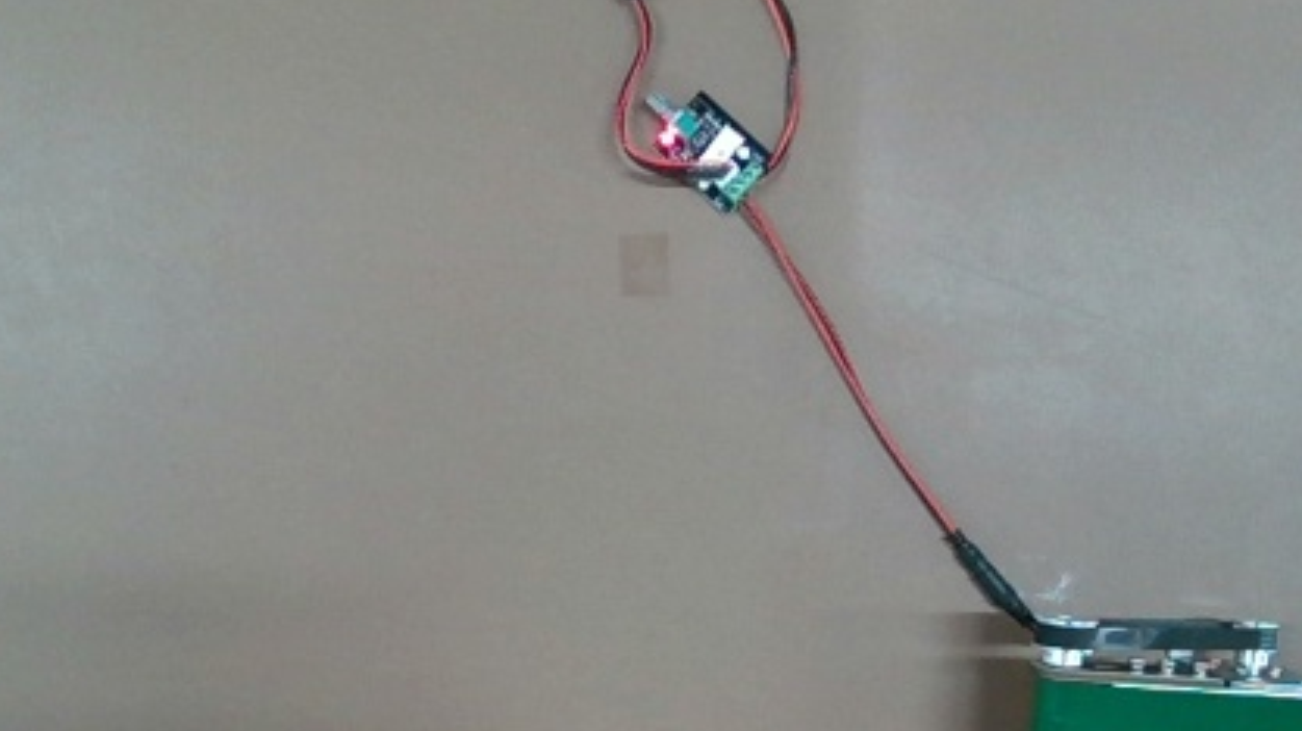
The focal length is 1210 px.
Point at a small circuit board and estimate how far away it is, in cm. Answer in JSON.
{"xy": [700, 132], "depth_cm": 57.1}
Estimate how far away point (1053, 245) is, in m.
0.58
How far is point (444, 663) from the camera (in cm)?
60.9
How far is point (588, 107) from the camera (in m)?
0.58
